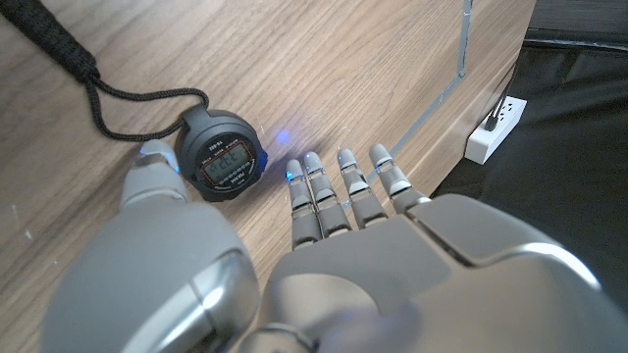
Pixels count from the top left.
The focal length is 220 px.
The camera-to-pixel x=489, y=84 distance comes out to 430 mm.
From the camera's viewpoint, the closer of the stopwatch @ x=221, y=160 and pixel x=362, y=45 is the stopwatch @ x=221, y=160.
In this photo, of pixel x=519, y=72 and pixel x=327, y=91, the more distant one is pixel x=519, y=72.
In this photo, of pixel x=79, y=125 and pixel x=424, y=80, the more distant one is pixel x=424, y=80.
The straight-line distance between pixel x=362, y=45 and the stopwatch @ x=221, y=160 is 161 mm.
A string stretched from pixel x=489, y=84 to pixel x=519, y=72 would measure 176 mm.
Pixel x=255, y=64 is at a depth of 157 mm.
